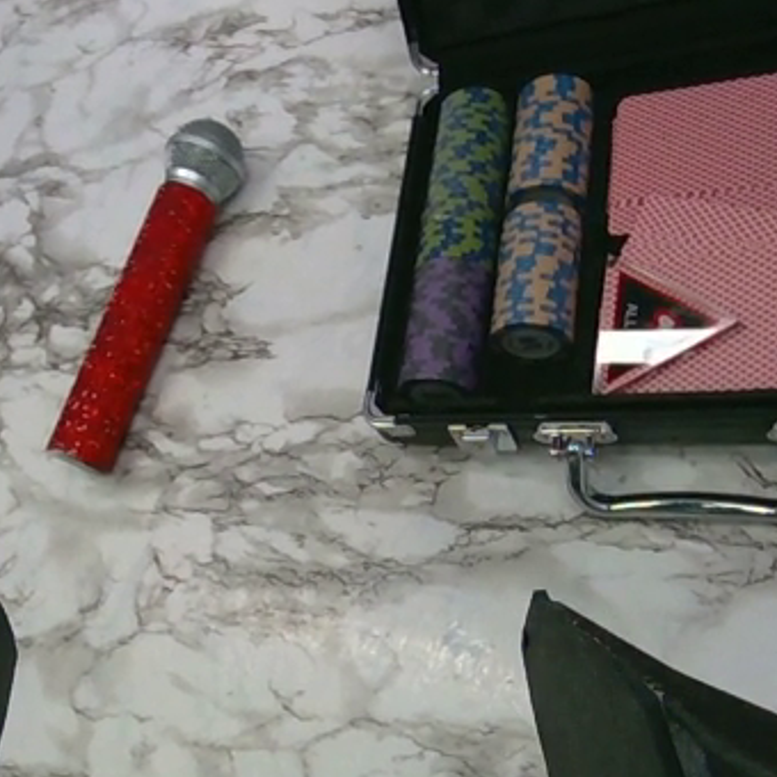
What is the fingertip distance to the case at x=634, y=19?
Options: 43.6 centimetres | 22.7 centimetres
43.6 centimetres
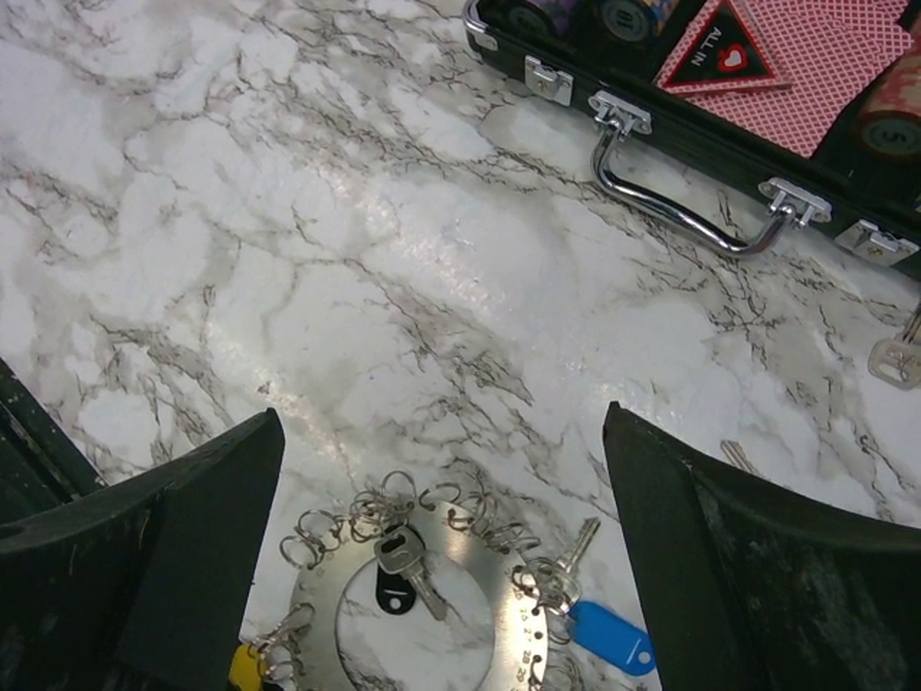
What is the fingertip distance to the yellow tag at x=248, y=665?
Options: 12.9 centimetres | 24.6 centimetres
24.6 centimetres
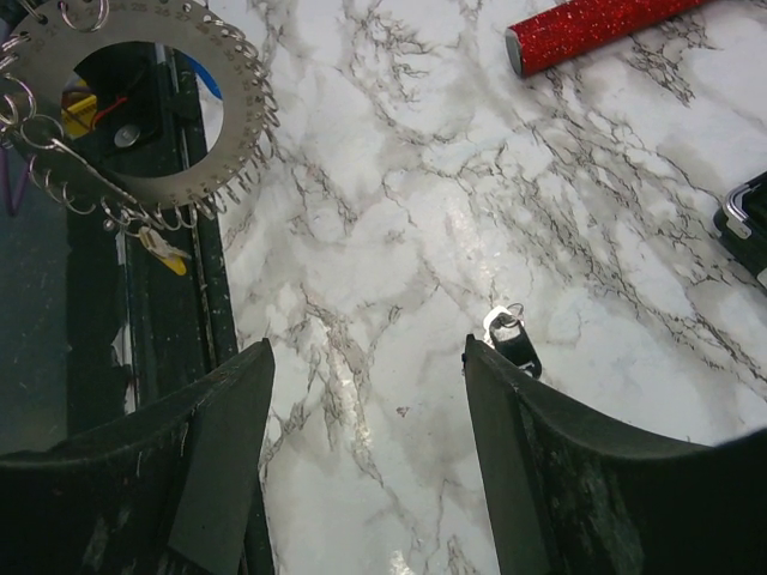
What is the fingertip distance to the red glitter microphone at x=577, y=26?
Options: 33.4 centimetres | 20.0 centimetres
33.4 centimetres
